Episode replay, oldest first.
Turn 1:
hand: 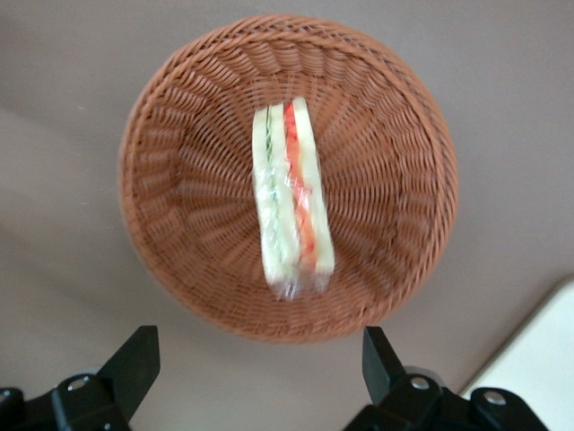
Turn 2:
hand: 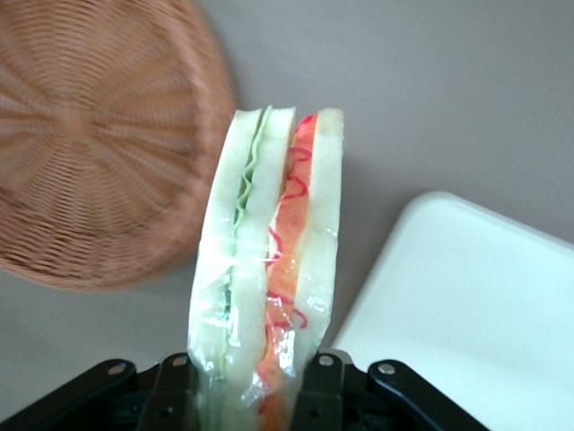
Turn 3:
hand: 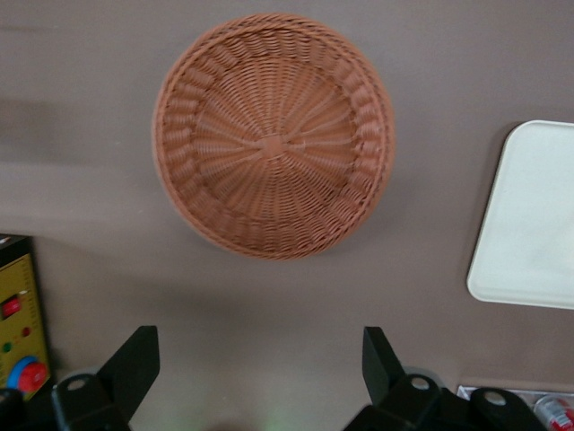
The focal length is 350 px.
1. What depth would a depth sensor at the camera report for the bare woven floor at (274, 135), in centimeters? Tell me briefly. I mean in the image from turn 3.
Approximately 46.0cm.
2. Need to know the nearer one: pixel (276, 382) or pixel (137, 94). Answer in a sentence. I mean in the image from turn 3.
Pixel (137, 94) is closest.
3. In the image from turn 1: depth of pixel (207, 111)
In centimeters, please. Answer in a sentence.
It's about 32.2cm away.
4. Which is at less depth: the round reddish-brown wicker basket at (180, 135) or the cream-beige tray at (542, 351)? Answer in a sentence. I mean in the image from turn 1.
That's the round reddish-brown wicker basket.
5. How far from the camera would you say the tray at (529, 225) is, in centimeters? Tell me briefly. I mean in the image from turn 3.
Roughly 49.6cm.
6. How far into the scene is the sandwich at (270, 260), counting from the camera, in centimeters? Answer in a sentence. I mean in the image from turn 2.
Its depth is about 11.2cm.
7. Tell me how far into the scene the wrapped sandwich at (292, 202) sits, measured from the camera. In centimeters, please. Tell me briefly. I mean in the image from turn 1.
25.1cm from the camera.
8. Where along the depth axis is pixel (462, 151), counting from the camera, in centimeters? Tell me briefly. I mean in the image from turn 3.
Somewhere near 46.9cm.
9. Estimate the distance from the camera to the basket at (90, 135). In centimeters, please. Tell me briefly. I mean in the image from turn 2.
31.3cm, roughly.
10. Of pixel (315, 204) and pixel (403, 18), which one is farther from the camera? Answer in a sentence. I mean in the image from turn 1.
Pixel (403, 18) sits farther back.
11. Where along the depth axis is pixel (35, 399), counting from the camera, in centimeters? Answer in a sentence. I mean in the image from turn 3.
The camera is 10.3cm from pixel (35, 399).
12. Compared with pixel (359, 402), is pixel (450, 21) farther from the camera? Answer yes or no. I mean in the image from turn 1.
no
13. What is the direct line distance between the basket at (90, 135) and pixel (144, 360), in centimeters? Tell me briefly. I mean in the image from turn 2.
25.6cm or so.
